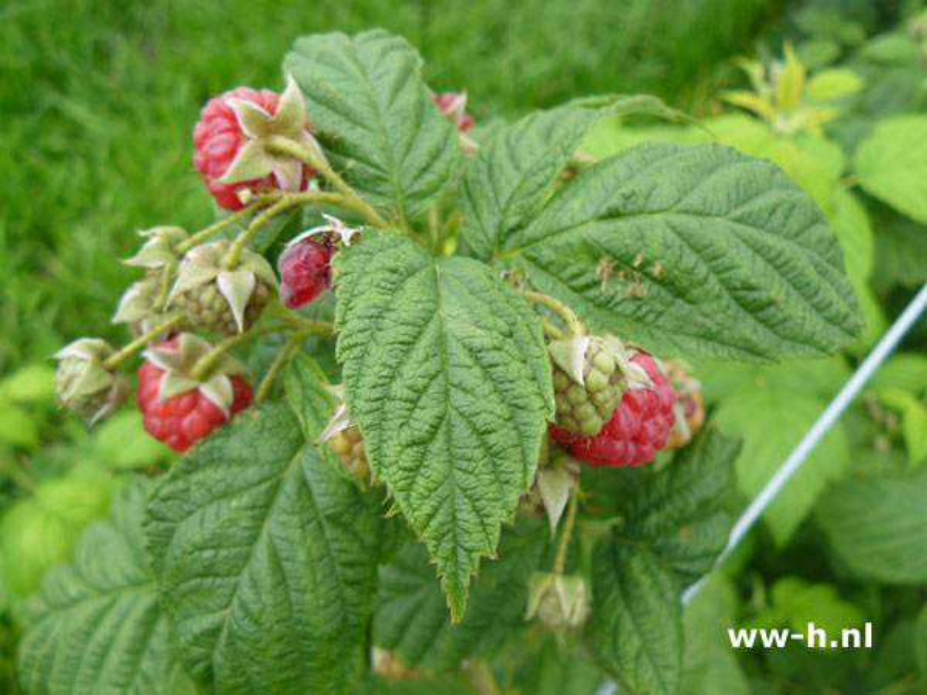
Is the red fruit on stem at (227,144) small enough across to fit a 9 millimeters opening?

No.

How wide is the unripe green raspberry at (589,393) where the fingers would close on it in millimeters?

About 15 millimeters.

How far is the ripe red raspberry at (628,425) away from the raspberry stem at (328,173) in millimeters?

About 66 millimeters.

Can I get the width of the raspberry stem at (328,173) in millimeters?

About 2 millimeters.

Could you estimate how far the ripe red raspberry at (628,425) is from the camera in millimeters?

About 209 millimeters.

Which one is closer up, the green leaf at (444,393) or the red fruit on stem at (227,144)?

The green leaf.

